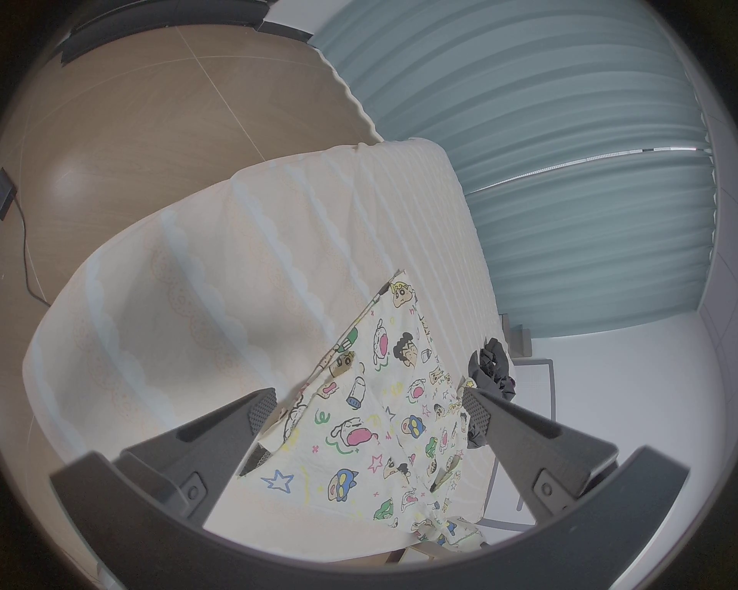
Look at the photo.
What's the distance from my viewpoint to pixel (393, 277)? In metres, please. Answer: 0.315
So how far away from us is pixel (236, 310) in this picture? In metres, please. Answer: 0.140
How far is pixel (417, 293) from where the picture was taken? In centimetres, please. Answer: 37.0
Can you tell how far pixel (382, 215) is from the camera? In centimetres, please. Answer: 32.4
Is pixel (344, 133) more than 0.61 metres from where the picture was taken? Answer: Yes.
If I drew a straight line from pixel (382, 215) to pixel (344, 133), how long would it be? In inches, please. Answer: 43.2
